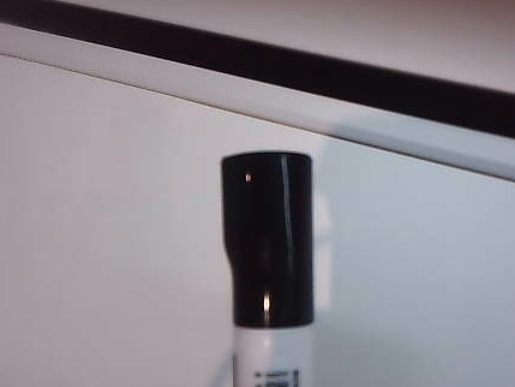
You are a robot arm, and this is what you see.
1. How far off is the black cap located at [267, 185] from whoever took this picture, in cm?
9.6 centimetres from the camera.
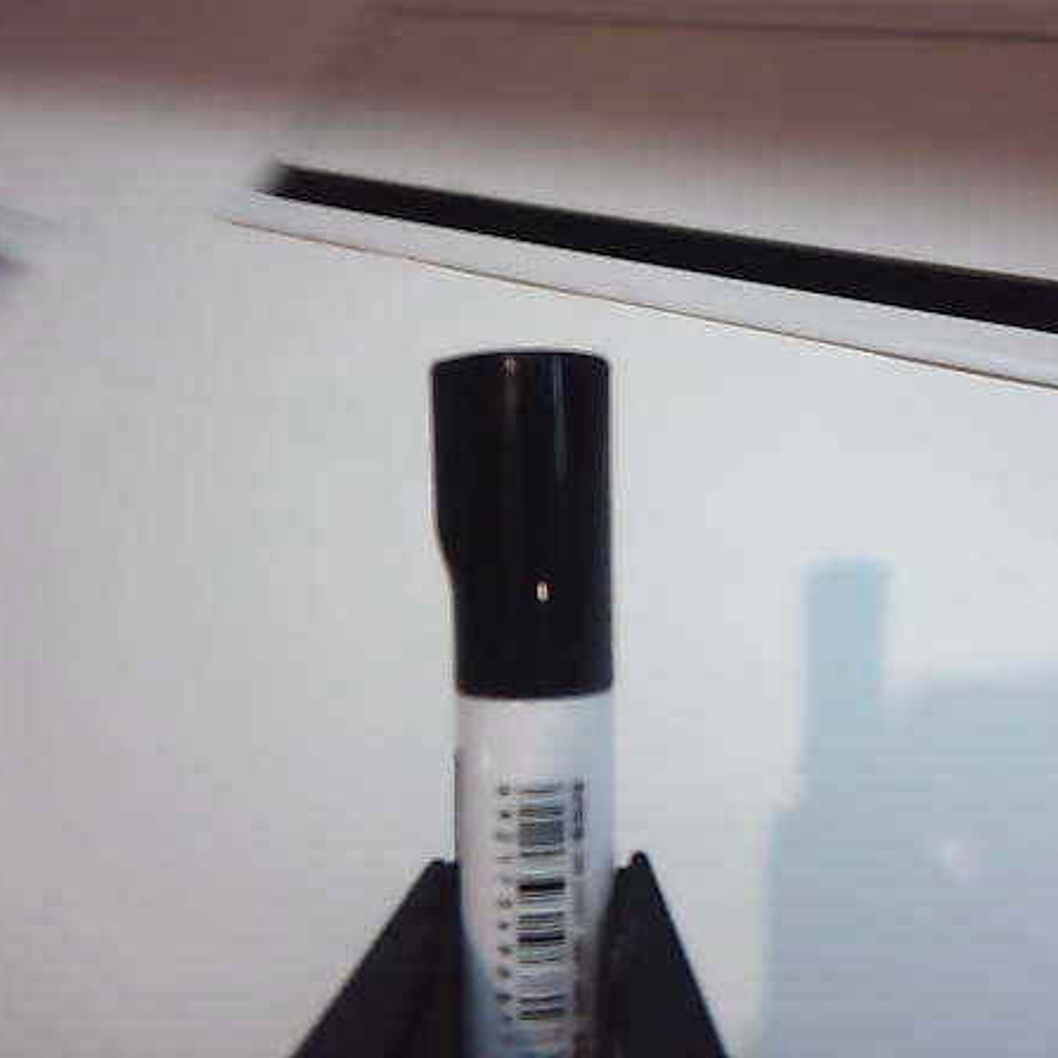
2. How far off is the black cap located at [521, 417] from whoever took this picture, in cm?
9.7 centimetres from the camera.
